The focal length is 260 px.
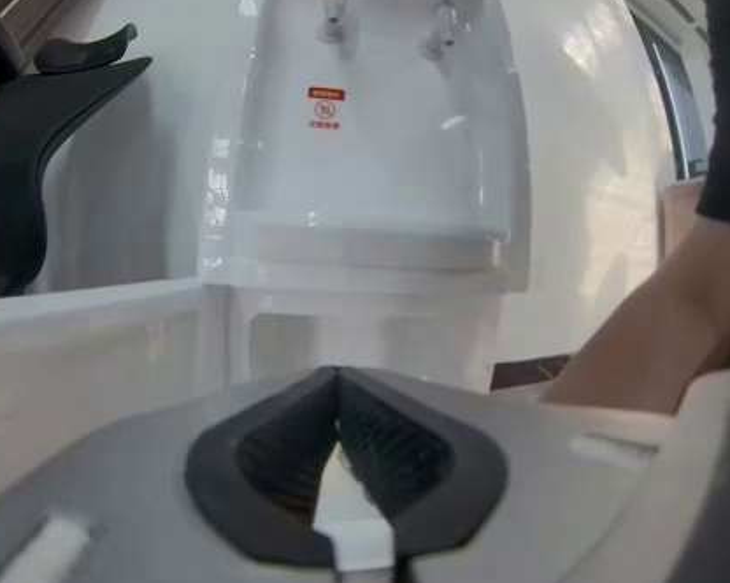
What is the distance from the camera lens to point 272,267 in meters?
0.185

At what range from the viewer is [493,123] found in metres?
0.223

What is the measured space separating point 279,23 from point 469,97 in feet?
0.672

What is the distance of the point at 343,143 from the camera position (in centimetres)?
20.7

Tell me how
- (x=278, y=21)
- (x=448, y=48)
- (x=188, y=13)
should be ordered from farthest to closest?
(x=188, y=13) → (x=448, y=48) → (x=278, y=21)

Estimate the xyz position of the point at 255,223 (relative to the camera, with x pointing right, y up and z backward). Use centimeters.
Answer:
(-7.8, 4.7, -17.4)

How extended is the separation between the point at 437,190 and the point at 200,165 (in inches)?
25.22

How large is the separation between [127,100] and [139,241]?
0.457 metres

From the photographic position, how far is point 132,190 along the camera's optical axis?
536 mm

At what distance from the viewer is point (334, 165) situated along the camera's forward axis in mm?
208

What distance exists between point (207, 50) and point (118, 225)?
0.597 metres

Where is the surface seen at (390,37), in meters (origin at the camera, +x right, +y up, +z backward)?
(0.036, 0.254, -0.196)

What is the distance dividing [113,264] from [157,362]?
739 millimetres

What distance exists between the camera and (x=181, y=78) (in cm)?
49.2

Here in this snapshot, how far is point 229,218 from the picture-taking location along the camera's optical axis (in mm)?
173

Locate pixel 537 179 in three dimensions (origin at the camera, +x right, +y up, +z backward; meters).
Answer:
(0.539, 0.315, -0.706)

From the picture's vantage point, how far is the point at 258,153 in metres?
0.185

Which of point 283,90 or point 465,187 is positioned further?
point 465,187

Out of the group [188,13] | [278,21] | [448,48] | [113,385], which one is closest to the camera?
[113,385]

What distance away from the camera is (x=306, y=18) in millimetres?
171

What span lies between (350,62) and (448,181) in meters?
0.150

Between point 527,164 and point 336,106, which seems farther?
point 527,164

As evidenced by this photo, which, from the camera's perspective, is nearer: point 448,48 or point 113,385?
point 113,385
